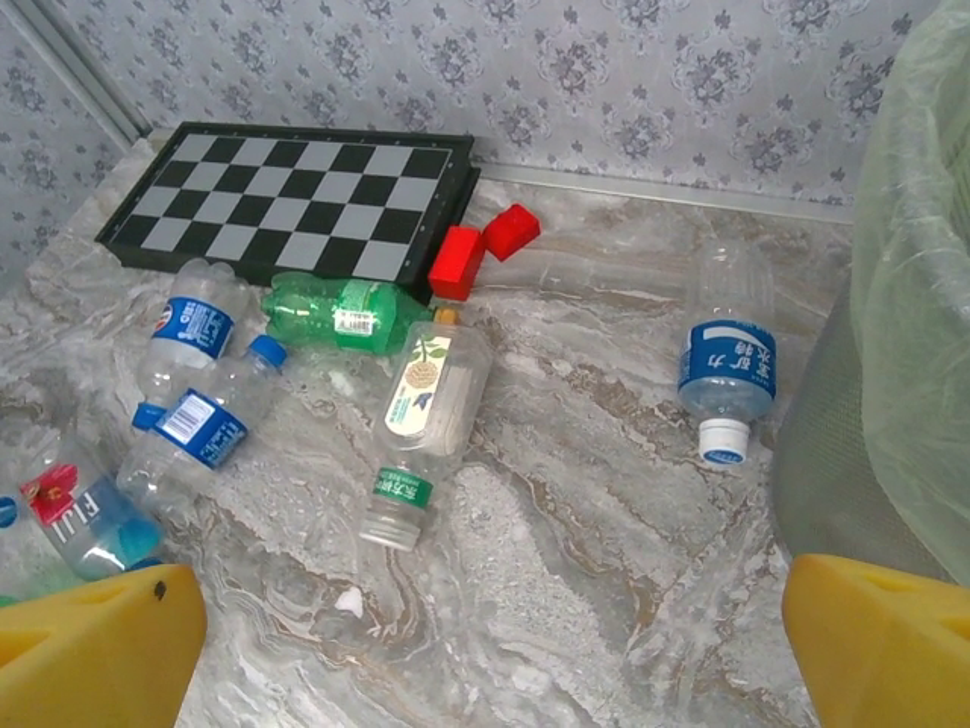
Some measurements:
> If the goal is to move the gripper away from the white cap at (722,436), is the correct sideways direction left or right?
left
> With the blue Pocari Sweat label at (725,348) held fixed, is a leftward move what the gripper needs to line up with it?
No
